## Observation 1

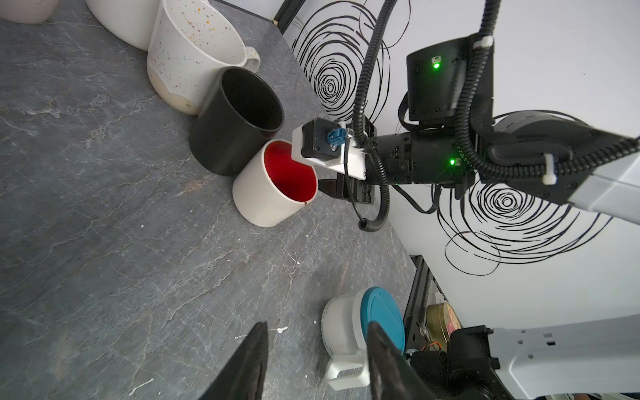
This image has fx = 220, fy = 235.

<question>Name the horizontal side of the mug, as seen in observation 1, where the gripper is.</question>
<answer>Right.</answer>
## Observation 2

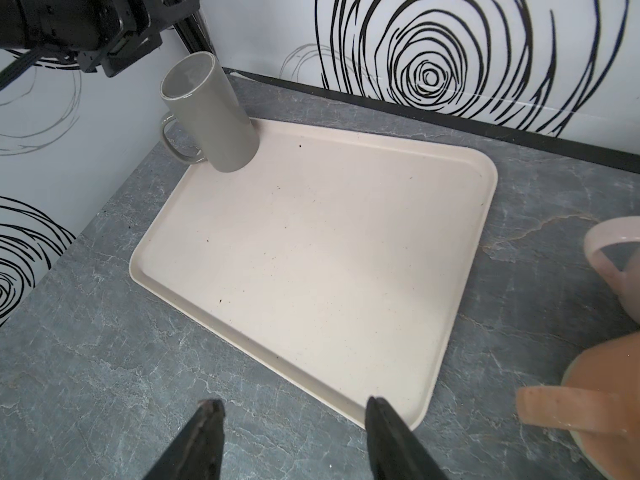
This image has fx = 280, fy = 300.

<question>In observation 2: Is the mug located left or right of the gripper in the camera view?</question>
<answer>Left.</answer>
